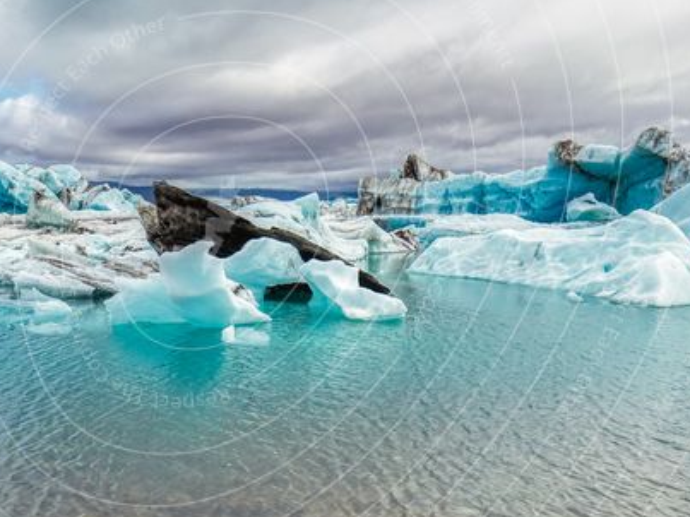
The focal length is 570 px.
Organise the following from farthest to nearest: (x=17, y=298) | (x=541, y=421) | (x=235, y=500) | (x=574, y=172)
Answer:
(x=574, y=172) > (x=17, y=298) > (x=541, y=421) > (x=235, y=500)

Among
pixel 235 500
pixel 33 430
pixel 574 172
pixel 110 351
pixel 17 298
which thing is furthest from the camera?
pixel 574 172

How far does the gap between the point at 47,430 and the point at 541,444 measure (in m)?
8.56

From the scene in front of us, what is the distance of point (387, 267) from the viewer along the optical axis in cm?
4806

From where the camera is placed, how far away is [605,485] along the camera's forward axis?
354 inches

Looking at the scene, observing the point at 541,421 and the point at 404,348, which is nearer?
the point at 541,421

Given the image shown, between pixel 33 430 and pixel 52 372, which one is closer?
pixel 33 430

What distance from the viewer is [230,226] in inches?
1089

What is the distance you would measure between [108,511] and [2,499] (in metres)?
1.50

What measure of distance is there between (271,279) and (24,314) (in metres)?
12.1

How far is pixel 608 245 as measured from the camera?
34.8 m

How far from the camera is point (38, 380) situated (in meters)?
12.0

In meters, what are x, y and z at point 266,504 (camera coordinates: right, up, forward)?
(-1.07, -3.29, 7.47)

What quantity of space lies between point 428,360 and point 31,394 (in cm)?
1024

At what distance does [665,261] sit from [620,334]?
1046 centimetres

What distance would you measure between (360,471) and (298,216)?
26.6 metres

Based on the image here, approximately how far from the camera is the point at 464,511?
25.7 feet

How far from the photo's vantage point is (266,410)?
1123 cm

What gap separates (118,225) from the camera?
48413 millimetres

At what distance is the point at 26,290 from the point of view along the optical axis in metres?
23.0

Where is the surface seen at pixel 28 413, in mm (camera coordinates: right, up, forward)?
(-6121, -3034, 9970)

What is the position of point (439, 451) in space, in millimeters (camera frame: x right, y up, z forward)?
(1441, -3175, 9818)
